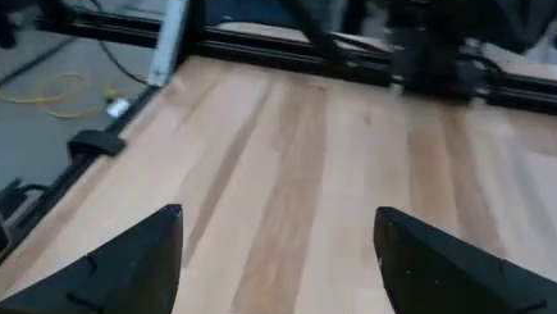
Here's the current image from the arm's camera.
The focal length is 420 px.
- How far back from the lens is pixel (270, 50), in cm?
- Roughly 64.1 cm
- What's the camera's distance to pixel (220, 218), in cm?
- Roughly 37.7 cm
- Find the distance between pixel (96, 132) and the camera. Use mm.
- Roughly 445 mm
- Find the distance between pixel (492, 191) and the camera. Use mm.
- Roughly 448 mm
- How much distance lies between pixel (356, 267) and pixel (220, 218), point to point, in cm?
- Roughly 12.4 cm
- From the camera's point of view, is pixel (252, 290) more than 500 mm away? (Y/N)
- N
